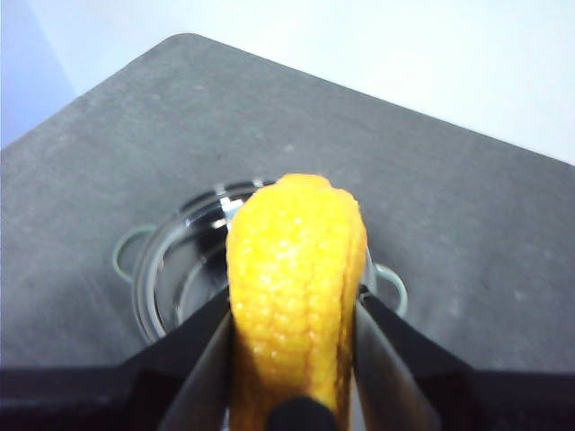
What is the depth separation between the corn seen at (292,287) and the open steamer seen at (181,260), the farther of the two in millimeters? 361 mm.
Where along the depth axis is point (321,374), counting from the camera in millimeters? 100 mm.
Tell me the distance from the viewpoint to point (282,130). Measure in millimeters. 738 mm.
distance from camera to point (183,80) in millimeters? 838 mm.
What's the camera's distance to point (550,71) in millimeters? 592 mm.
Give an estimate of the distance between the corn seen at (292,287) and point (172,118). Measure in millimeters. 729 mm.
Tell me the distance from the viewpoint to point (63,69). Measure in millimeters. 1352 mm.
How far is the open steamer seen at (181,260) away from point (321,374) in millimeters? 385 mm.
